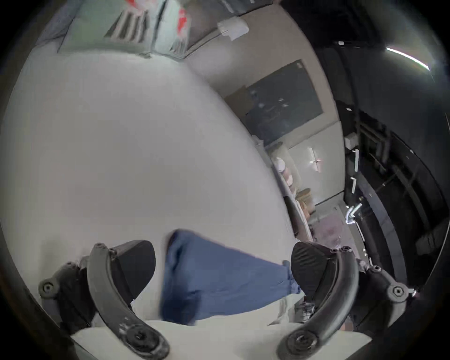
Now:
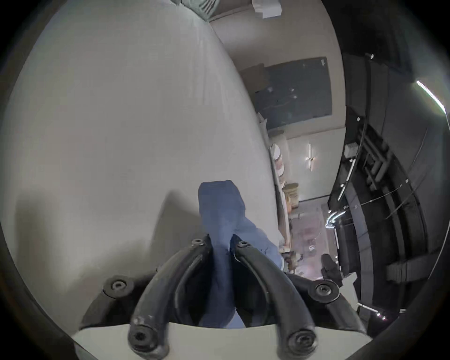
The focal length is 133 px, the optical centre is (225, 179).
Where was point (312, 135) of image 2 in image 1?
[311, 137]
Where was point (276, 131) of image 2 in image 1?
[275, 145]
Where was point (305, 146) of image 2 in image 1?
[307, 150]
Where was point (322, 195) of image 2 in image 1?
[336, 193]
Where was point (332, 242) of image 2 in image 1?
[357, 236]
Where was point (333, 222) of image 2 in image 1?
[353, 216]
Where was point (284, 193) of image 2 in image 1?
[298, 201]
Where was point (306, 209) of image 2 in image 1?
[324, 211]
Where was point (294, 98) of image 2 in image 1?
[285, 107]
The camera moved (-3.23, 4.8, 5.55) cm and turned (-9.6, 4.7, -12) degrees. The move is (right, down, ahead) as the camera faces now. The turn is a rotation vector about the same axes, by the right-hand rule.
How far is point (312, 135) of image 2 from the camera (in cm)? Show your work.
Match in image 1: (311, 137)
Lens distortion: too large to triangulate
Depth: about 288.2 cm
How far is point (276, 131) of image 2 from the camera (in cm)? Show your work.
Match in image 1: (275, 145)
Lens distortion: too large to triangulate
Depth: about 297.9 cm
